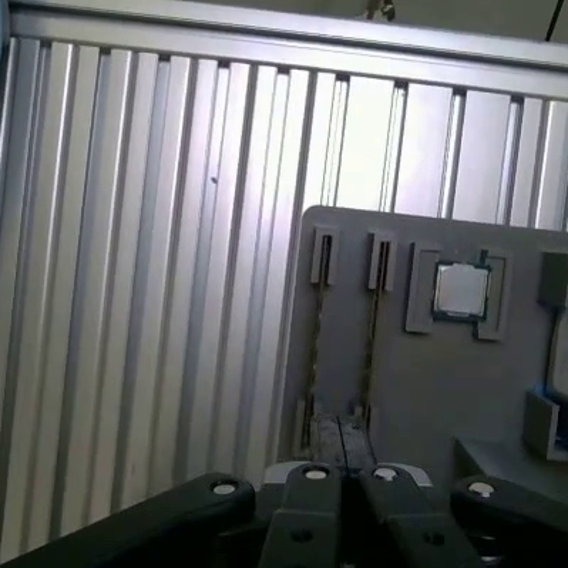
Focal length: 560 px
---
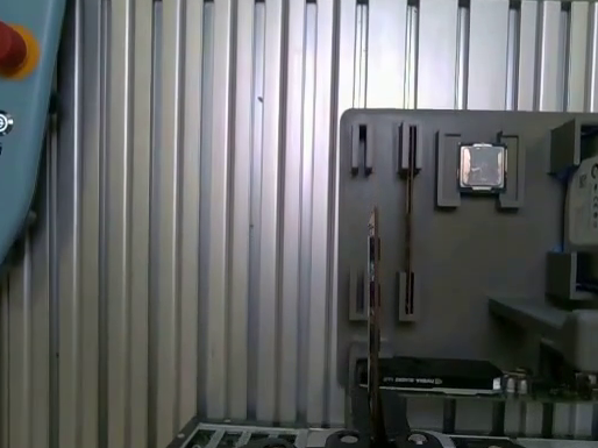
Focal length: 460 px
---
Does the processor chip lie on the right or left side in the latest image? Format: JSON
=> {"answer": "right"}
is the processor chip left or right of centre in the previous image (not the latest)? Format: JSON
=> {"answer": "right"}
